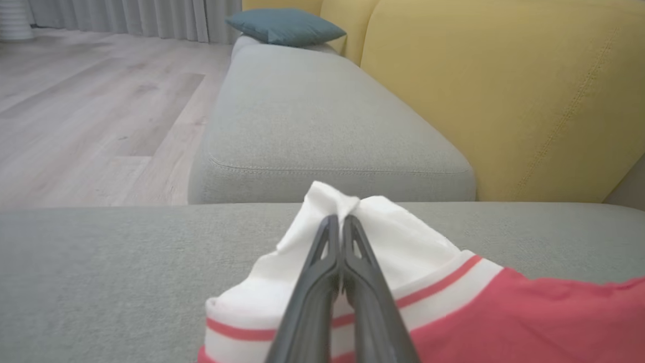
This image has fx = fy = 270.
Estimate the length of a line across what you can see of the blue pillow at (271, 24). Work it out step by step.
True span: about 65.1 cm
Endpoints: (226, 19), (345, 33)
Span in pixels = sqrt((345 - 226)^2 + (33 - 19)^2) = 120 px
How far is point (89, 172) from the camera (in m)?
0.866
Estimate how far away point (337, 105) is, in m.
0.641
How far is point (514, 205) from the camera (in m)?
0.403
